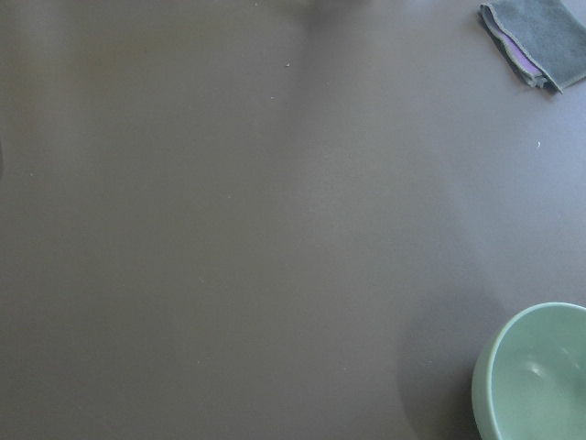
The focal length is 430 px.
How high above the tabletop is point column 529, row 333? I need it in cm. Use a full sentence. Relative to the tabletop, the height of point column 529, row 333 is 3.0 centimetres.
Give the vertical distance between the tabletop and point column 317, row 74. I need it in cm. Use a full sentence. Measured up from the tabletop, point column 317, row 74 is at 0.0 centimetres.
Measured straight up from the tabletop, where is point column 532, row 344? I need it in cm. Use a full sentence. Point column 532, row 344 is 1.9 centimetres above the tabletop.
